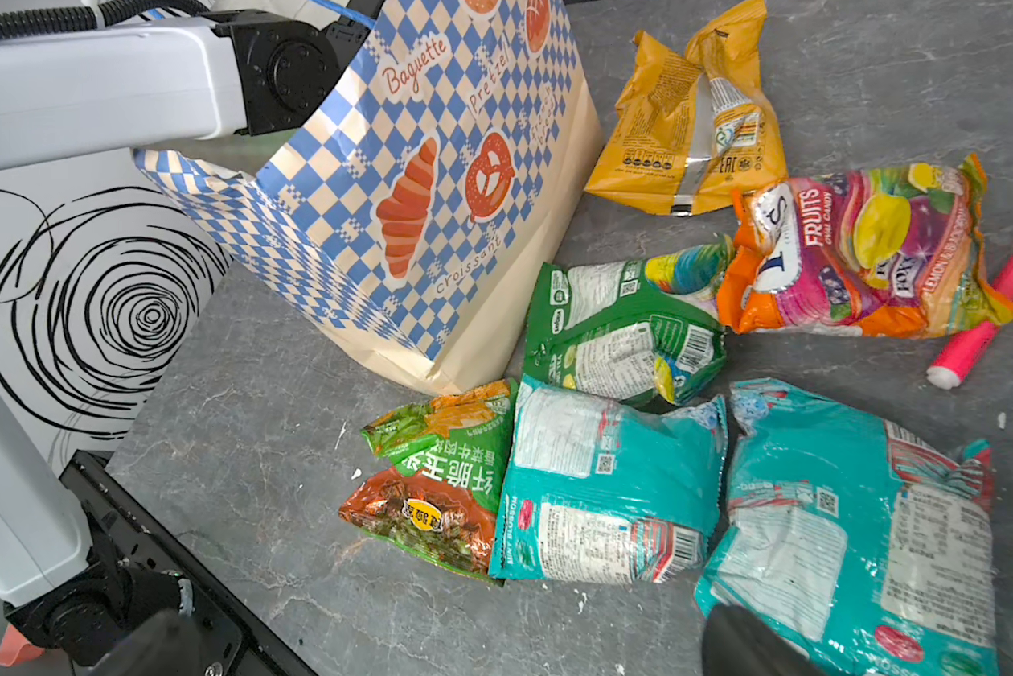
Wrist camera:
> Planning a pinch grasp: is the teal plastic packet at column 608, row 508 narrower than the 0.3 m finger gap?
yes
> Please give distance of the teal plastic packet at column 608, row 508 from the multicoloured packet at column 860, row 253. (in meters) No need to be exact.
0.22 m
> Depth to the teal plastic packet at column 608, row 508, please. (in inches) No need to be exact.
12 in
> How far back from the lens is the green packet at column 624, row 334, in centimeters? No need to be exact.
37 cm
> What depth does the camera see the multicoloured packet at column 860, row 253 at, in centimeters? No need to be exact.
34 cm
